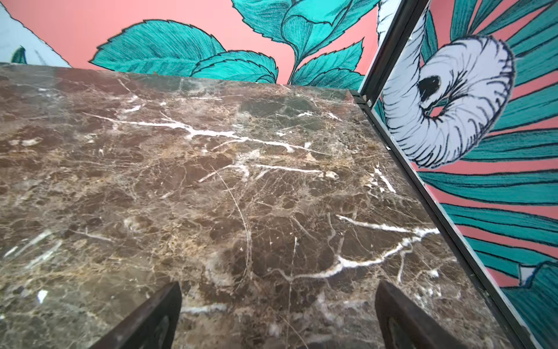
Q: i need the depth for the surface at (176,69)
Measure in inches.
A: 14.9 inches
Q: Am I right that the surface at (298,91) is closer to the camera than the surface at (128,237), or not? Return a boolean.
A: false
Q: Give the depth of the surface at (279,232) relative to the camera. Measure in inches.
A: 7.6 inches
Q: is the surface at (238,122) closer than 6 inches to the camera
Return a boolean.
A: false
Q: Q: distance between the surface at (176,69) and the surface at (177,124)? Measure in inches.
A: 7.0 inches
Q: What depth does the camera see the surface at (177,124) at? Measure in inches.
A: 10.6 inches
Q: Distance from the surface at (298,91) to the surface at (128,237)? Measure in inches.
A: 13.1 inches
